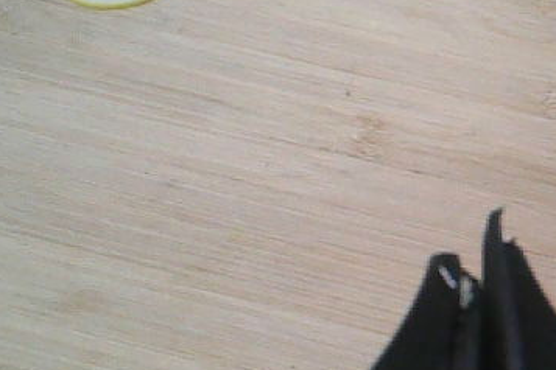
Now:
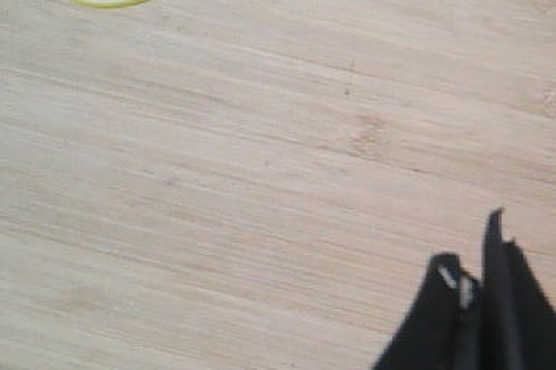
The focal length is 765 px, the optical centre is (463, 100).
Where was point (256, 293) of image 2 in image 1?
[255, 294]
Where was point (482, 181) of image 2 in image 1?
[482, 182]
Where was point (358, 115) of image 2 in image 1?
[359, 117]
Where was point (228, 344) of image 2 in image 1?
[227, 345]
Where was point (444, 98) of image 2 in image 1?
[444, 99]
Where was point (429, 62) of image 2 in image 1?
[429, 64]
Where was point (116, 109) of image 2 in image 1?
[116, 110]
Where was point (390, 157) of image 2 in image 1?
[390, 159]
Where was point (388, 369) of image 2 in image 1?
on the gripper
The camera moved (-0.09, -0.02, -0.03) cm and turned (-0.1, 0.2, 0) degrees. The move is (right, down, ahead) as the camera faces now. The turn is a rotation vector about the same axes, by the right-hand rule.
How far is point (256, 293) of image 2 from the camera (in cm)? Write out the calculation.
In image 1: (255, 294)
Lens distortion: small
With the camera's turn undone = (255, 294) rotated by (0.1, -0.2, 0) degrees = (252, 293)
Disparity in x = 252 − 256 = -4 px, too small to triangulate
Depth ≈ 25.8 cm
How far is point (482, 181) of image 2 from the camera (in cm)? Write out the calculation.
In image 1: (482, 182)
Lens distortion: small
With the camera's turn undone = (482, 182) rotated by (0.1, -0.2, 0) degrees = (479, 181)
Disparity in x = 479 − 482 = -3 px, too small to triangulate
Depth ≈ 29.9 cm
